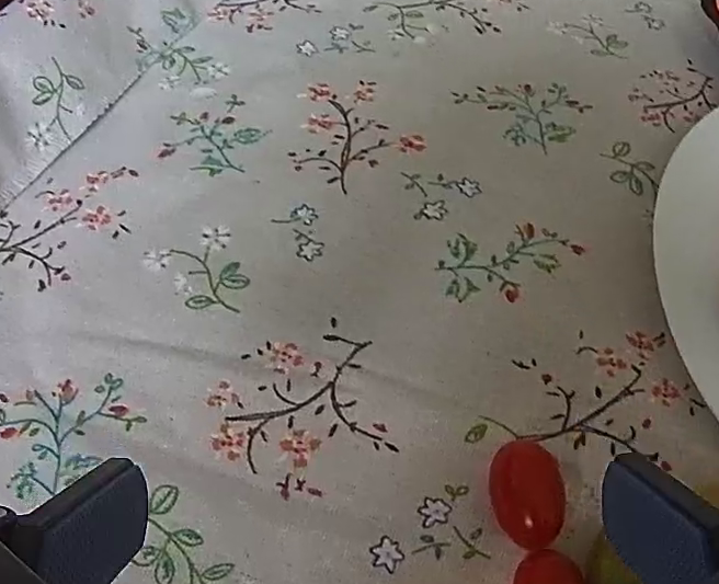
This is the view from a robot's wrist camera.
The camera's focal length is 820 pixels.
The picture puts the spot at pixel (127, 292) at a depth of 10.3 in.
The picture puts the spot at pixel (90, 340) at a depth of 9.9 in.
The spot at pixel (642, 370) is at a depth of 9.8 in.
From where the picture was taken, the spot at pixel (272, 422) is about 9.3 in away.
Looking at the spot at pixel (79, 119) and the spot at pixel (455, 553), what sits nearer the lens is the spot at pixel (455, 553).
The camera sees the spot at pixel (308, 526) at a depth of 8.7 in.
